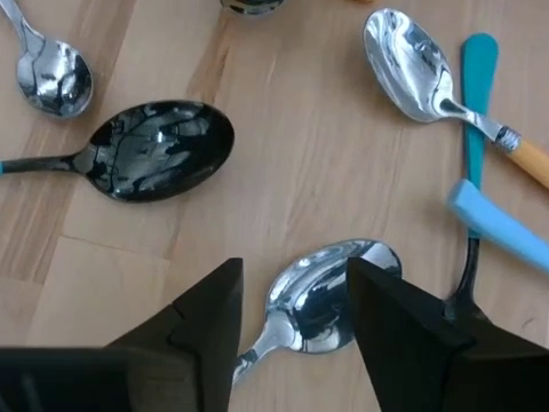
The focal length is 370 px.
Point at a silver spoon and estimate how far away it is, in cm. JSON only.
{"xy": [308, 327], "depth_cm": 15.3}
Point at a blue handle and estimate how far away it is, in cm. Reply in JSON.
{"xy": [488, 221], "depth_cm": 16.5}
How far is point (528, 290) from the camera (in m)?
0.184
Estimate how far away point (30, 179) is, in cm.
15.6
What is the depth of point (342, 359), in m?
0.165
